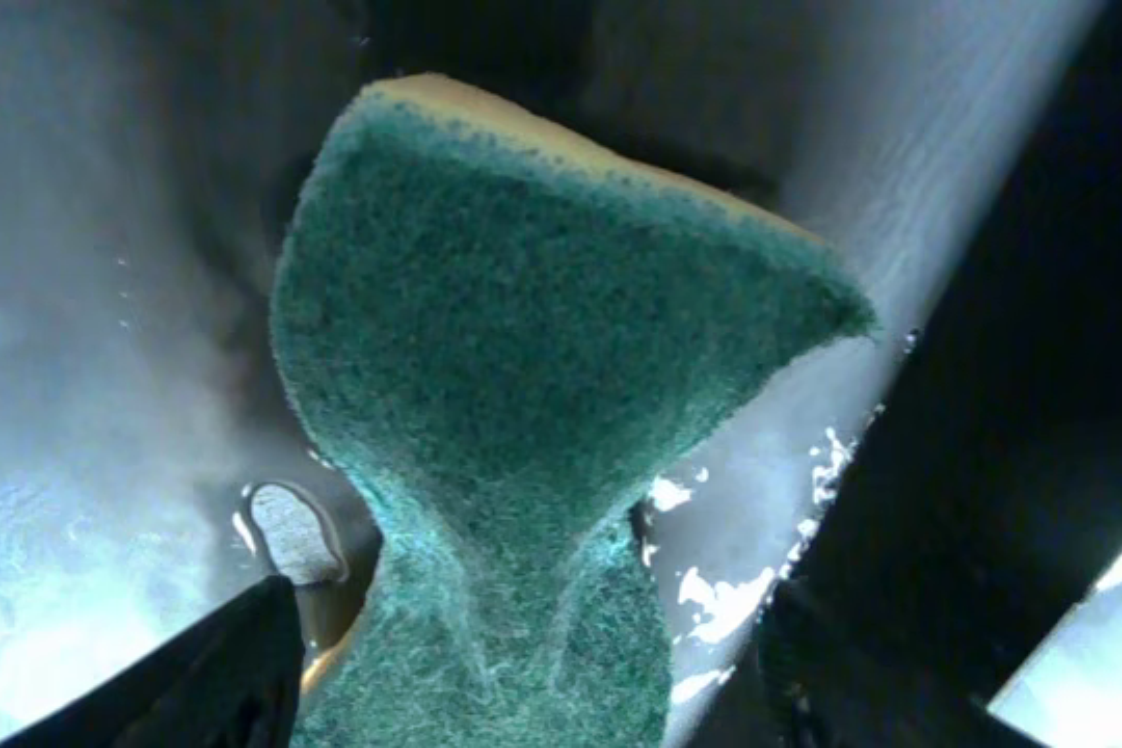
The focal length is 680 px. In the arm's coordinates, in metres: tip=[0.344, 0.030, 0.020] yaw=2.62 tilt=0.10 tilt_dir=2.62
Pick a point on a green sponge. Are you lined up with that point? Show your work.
Green sponge: at (541, 304)
Going straight down, the gripper lands at: (523, 613)
Error right in the picture ≈ 0.001 m
Error up in the picture ≈ 0.049 m
Picture right, in the arm's axes = (cos(yaw), sin(yaw)) = (cos(2.62), sin(2.62)) = (-0.867, 0.498)
Picture up, in the arm's axes = (-sin(yaw), cos(yaw)) = (-0.498, -0.867)
Move = error right × picture right + error up × picture up = 0.001 × (-0.867, 0.498) + 0.049 × (-0.498, -0.867) = (-0.025, -0.042) m
Goal = tip + move = (0.344, 0.030) + (-0.025, -0.042) = (0.319, -0.012) m
Length of the move = √((-0.025)² + (-0.042)²) = 0.049 m
Lined up (within 0.02 m)? 0.049 ≥ 0.02, so no
